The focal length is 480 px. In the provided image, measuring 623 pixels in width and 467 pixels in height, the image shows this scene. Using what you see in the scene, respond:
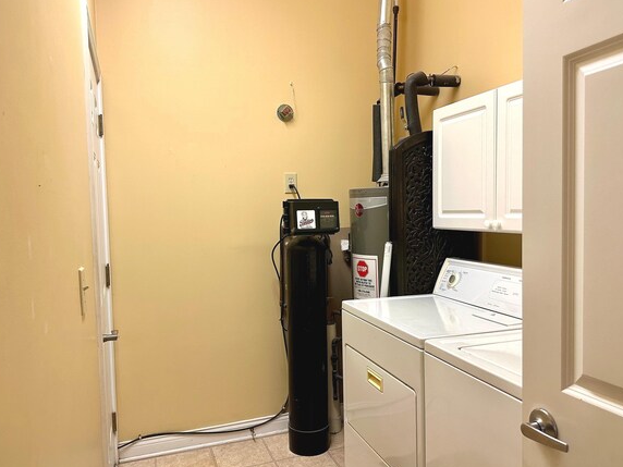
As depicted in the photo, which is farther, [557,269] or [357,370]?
[357,370]

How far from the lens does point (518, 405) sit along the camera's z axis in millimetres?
1190

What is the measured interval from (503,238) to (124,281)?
6.46 ft

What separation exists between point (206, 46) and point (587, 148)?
233cm

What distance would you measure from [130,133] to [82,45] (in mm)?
885

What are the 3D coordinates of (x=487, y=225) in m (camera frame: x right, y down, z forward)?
(0.72, -0.03, 1.95)

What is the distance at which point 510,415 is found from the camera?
122 centimetres

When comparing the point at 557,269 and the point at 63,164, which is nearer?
the point at 557,269

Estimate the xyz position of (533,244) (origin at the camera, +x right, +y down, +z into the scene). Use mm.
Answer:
(430, 21, 920)

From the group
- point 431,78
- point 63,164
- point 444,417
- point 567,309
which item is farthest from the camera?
point 431,78

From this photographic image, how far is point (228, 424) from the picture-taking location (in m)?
2.78

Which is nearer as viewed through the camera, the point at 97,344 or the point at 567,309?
the point at 567,309

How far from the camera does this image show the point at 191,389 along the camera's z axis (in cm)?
271

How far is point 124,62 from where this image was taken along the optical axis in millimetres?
2528

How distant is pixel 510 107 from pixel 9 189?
1.68 metres

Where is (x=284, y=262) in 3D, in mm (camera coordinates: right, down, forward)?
(-149, 164, 2652)

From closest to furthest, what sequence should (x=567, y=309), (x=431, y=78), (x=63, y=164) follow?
(x=567, y=309)
(x=63, y=164)
(x=431, y=78)

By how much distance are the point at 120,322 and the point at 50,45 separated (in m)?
1.79

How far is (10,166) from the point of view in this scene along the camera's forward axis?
68 cm

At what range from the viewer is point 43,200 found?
898mm

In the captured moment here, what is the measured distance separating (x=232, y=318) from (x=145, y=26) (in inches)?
65.7

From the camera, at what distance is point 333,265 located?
2.96 metres

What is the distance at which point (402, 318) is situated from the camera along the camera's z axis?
1889 millimetres
